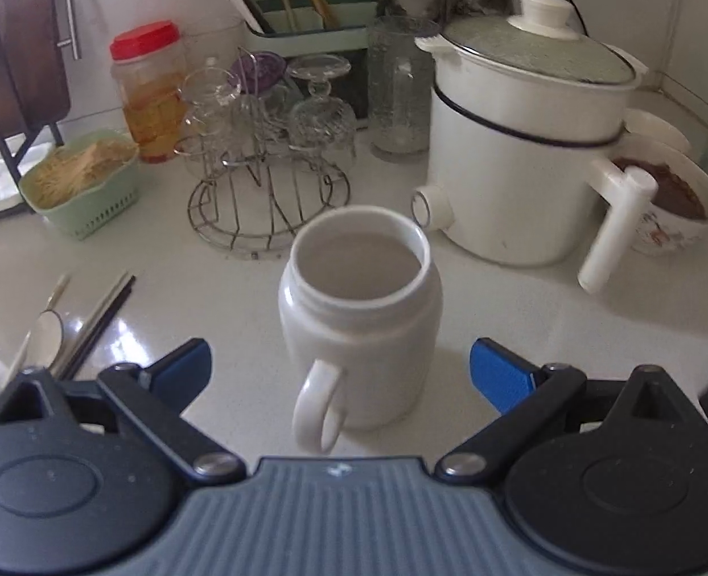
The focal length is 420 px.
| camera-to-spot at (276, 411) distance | 279 mm |
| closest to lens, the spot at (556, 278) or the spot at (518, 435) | the spot at (518, 435) |
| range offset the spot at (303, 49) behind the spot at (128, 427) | 345 mm |
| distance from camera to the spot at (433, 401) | 282 mm |
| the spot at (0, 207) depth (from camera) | 411 mm |
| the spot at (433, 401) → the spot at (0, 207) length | 577 mm |
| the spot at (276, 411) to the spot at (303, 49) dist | 380 mm |
